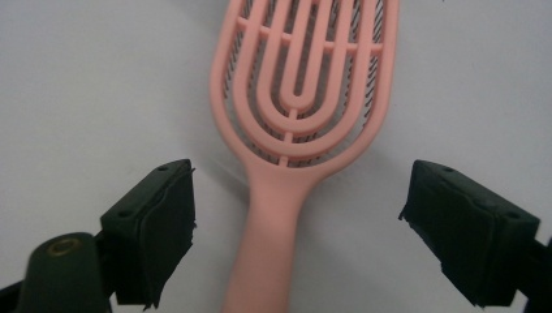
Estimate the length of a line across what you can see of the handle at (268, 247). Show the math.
Real span ~ 2.1 cm
Endpoints: (241, 243), (294, 252)
Span in pixels = sqrt((294 - 241)**2 + (252 - 243)**2) = 54 px
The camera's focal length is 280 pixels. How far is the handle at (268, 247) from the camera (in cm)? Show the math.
Distance from the camera = focal length * real span / span in pixels = 280 * 2.1 / 54 = 10.9 cm
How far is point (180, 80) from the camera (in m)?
0.15
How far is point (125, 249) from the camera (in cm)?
6.1
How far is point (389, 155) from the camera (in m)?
0.15
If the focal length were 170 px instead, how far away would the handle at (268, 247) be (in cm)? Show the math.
Distance from the camera = focal length * real span / span in pixels = 170 * 2.1 / 54 = 6.6 cm
